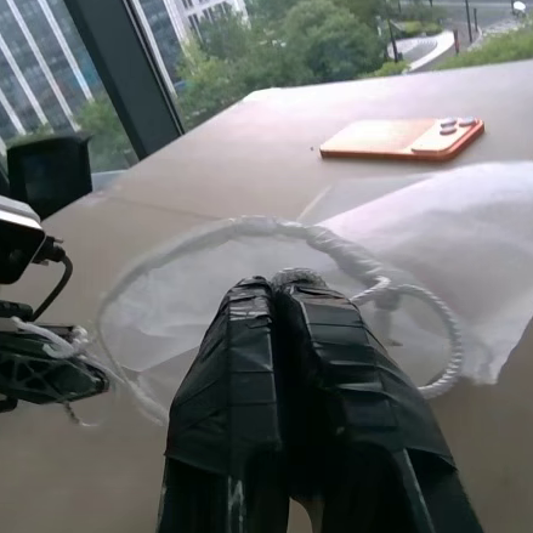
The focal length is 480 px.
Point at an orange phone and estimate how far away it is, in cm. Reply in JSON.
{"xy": [431, 139], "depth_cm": 42.4}
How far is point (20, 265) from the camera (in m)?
0.26
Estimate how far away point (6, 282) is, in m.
0.26
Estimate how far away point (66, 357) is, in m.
0.24
